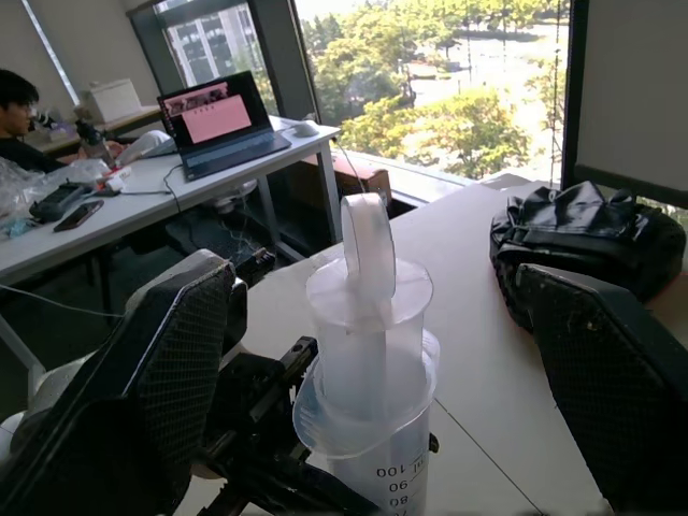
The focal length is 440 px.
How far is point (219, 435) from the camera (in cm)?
19.0
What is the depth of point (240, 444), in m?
0.19
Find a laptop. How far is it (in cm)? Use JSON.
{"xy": [218, 124], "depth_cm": 104.7}
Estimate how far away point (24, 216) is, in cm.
103.9
